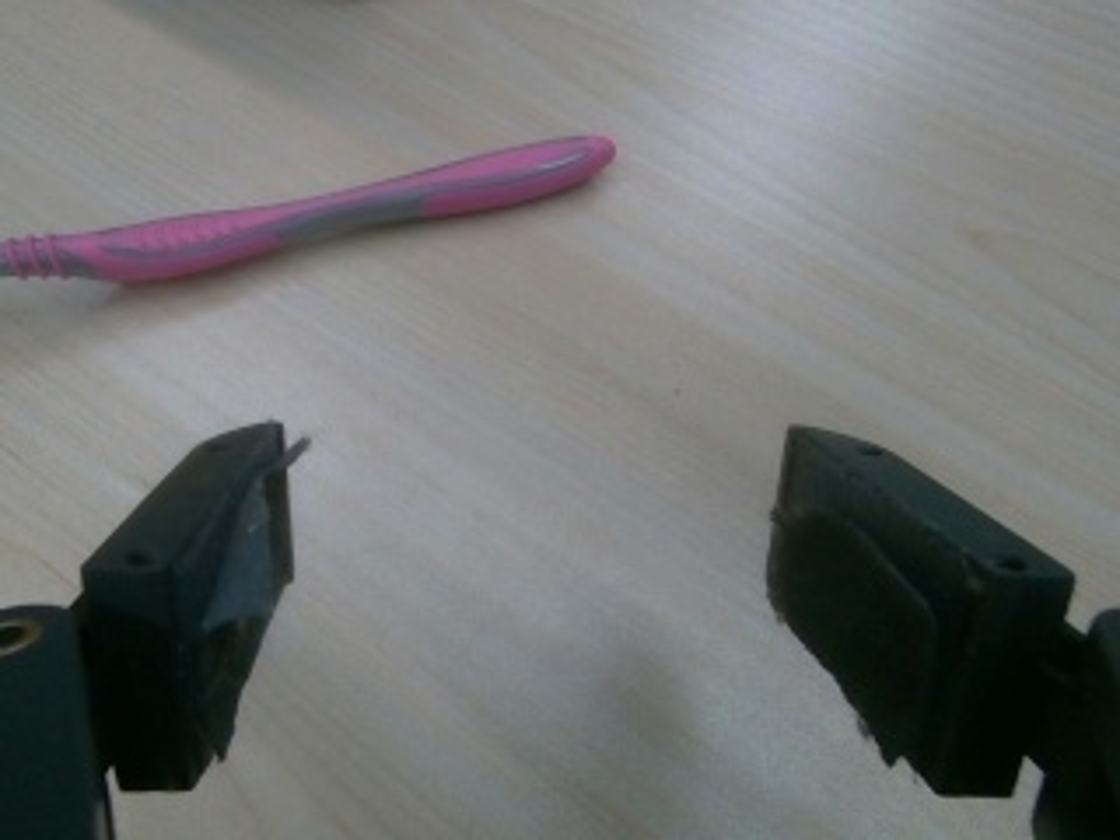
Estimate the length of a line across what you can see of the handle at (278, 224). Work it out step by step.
Real size ≈ 12.7 cm
Edge pixels: (18, 272), (603, 165)
Size in the image = √((603 - 18)² + (272 - 165)²) = 595 px
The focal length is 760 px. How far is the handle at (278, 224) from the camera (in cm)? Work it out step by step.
Depth = focal length · real size / size in the image = 760 · 12.7 / 595 = 16.2 cm
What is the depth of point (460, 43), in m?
0.204
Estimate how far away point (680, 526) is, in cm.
14.3
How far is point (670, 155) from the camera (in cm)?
18.8
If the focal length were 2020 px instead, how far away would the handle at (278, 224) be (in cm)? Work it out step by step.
Depth = focal length · real size / size in the image = 2020 · 12.7 / 595 = 43.1 cm
